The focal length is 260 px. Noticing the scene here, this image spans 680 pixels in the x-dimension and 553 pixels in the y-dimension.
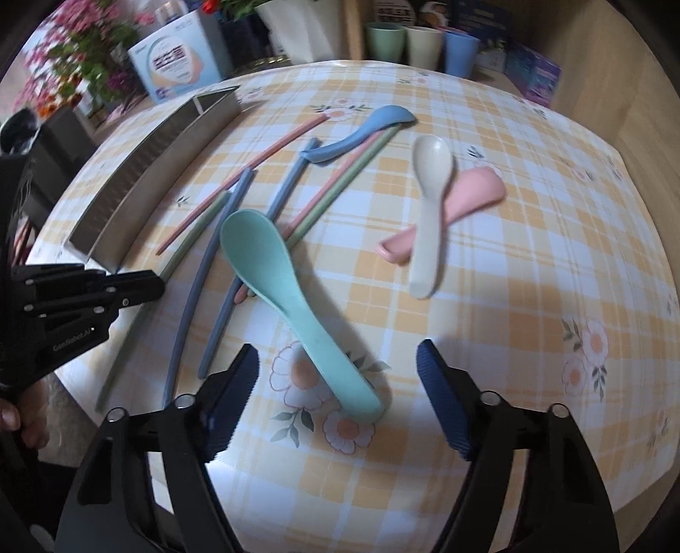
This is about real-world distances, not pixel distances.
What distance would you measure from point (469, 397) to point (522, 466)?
0.105m

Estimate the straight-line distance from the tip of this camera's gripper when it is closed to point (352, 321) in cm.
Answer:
2.7

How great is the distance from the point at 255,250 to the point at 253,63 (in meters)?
0.710

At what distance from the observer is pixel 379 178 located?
203 millimetres

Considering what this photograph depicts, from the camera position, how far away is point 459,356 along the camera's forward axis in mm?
135

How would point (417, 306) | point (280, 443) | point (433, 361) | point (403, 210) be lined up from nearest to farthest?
point (433, 361) → point (280, 443) → point (417, 306) → point (403, 210)

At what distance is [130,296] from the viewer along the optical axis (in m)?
0.137

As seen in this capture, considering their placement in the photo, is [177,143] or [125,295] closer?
[125,295]

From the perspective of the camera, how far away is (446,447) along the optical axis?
0.113 metres

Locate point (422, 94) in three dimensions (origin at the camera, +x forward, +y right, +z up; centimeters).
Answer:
(28.0, 11.9, 25.8)

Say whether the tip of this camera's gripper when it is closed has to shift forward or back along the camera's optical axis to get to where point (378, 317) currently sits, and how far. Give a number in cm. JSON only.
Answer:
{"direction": "forward", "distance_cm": 2.2}

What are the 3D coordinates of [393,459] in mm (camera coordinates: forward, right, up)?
(114, 30, -94)

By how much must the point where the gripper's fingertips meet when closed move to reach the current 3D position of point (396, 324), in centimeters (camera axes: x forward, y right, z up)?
(1.9, 3.4, 1.2)

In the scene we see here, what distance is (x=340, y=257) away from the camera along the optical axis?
171mm

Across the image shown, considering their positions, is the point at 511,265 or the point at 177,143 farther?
the point at 177,143

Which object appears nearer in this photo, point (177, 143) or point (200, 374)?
point (200, 374)

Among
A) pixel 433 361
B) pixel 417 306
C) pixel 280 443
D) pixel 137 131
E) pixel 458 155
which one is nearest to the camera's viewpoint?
pixel 433 361

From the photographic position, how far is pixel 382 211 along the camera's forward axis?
186 mm

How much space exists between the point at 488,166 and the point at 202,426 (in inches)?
11.06

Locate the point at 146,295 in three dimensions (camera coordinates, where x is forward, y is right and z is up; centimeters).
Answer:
(15.4, -13.6, -0.9)

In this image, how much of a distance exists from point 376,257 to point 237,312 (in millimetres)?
97

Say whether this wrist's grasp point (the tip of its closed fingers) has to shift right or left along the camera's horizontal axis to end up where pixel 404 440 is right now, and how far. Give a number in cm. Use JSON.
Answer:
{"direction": "right", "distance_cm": 3.5}

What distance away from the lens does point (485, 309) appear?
146 millimetres

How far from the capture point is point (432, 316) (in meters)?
0.148

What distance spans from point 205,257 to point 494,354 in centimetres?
20.8

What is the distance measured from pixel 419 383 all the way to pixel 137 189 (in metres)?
0.282

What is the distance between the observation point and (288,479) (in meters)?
0.113
